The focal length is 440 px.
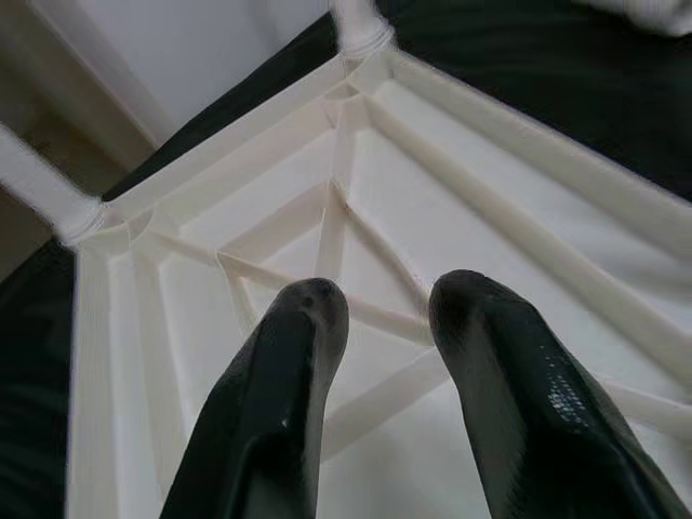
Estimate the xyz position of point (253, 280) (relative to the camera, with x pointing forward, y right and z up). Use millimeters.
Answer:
(252, -55, -12)

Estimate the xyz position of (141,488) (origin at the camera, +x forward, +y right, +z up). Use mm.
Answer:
(193, -92, -101)

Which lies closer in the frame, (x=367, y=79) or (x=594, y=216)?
(x=594, y=216)

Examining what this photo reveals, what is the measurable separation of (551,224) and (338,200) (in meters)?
0.119

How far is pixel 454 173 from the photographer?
0.242 metres

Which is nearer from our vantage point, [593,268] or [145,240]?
[593,268]

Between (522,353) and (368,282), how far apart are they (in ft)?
0.522

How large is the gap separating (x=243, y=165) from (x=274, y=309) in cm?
26.0

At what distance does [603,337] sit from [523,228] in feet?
0.190

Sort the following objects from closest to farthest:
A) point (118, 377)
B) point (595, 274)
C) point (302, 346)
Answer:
1. point (302, 346)
2. point (595, 274)
3. point (118, 377)

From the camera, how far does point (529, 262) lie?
19.5 cm

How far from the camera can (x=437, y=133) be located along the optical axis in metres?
0.266

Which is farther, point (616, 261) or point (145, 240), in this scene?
point (145, 240)

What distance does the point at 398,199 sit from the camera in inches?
9.94

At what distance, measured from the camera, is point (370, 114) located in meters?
0.315

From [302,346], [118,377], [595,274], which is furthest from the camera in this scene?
[118,377]

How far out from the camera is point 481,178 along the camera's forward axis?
22.8 cm

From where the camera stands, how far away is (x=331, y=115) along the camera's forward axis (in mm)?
320

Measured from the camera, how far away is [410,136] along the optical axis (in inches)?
10.84

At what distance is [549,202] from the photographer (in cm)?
20.7

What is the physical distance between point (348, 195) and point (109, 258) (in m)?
0.184

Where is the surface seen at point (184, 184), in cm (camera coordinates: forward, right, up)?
(31.2, -11.7, 5.3)

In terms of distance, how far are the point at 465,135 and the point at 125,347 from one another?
23.3 cm
